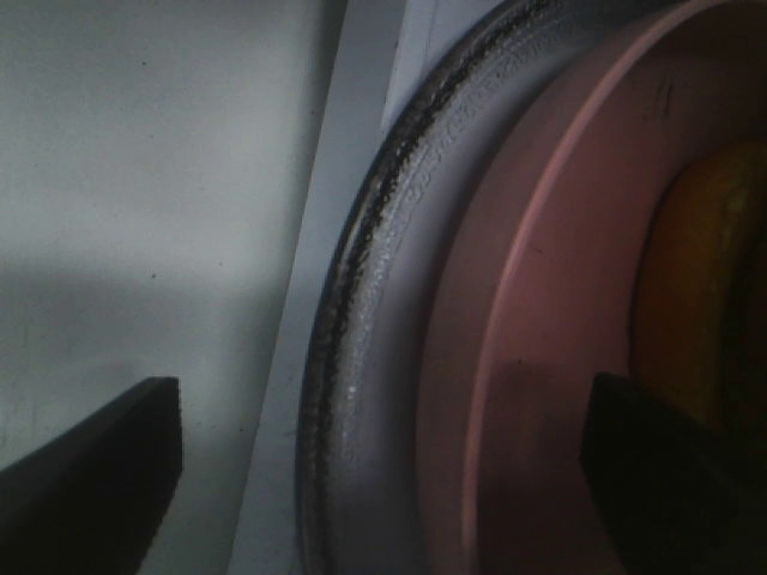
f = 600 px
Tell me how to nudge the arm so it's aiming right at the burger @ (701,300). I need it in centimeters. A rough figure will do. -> 9 centimetres to the right and 0 centimetres up.
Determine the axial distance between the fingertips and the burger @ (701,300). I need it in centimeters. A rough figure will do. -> 5 centimetres.
